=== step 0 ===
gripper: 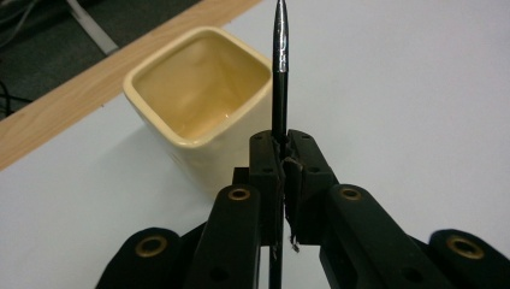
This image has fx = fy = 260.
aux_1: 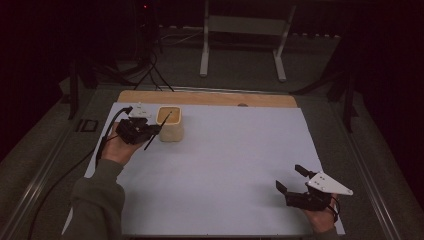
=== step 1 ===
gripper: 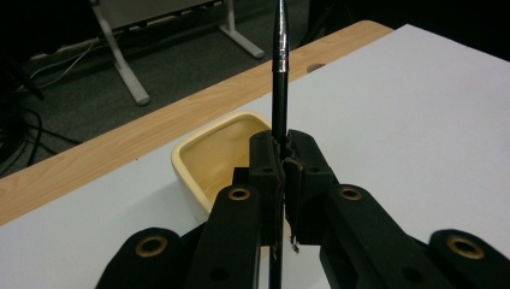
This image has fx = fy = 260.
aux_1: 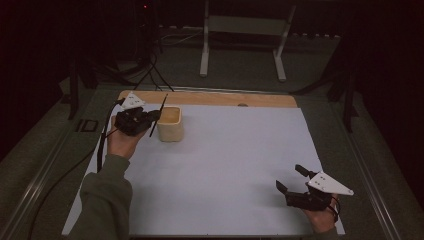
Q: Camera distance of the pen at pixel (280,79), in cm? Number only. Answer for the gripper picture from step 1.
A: 10.3
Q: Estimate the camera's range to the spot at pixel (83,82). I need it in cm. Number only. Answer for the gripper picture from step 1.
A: 152.8
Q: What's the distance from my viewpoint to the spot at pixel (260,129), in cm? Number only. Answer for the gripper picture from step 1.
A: 22.3
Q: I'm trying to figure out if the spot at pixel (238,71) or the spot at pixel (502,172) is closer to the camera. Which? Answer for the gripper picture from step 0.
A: spot at pixel (238,71)
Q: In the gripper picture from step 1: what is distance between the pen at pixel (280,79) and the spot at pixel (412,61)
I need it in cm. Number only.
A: 46.4
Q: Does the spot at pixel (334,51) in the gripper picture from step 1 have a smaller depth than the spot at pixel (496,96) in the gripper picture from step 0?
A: nope
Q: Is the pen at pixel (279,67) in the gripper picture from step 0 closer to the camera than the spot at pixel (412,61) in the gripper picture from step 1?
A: yep
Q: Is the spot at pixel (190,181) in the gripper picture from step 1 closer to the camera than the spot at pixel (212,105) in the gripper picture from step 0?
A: yep
